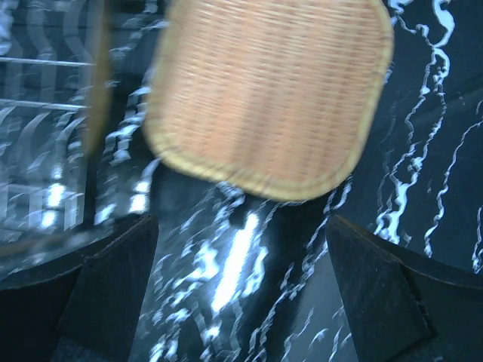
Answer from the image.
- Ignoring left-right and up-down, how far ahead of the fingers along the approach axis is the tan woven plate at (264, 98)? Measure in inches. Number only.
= 6.1
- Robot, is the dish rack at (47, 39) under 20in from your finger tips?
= yes
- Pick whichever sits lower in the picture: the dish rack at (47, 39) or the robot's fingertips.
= the robot's fingertips
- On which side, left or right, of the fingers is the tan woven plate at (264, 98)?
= right
